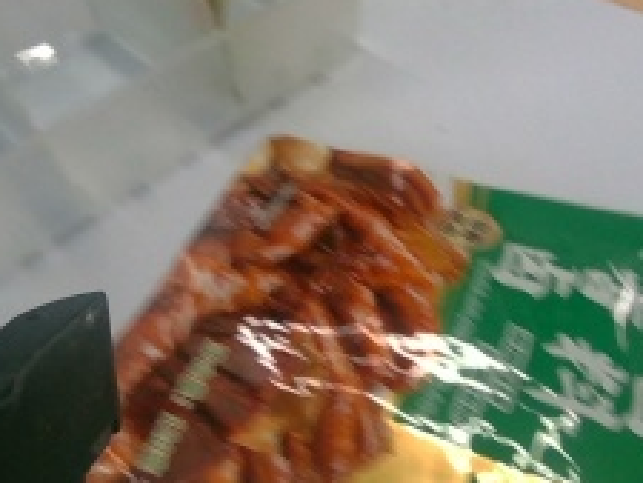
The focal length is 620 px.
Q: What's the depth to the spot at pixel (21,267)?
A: Somewhere near 243 mm.
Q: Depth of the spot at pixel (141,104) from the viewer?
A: Maybe 233 mm.
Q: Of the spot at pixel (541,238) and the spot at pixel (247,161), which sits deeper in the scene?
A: Farther: the spot at pixel (247,161)
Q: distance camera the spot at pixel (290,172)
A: Roughly 249 mm from the viewpoint.
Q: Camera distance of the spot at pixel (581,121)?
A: Roughly 259 mm from the viewpoint.
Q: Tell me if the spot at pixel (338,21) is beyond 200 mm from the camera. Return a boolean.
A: True
